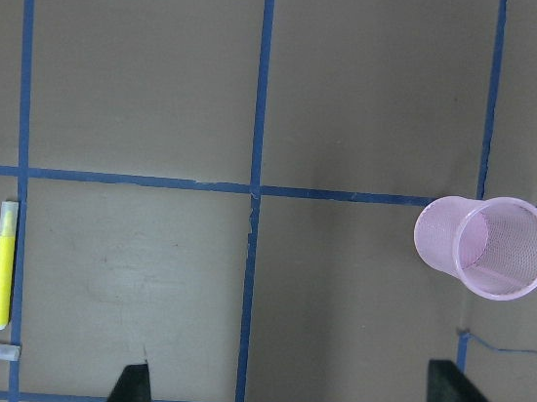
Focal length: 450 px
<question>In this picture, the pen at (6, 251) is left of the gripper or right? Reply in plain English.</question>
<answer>My answer: left.</answer>
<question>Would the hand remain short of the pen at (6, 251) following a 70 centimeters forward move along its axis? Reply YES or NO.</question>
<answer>NO</answer>
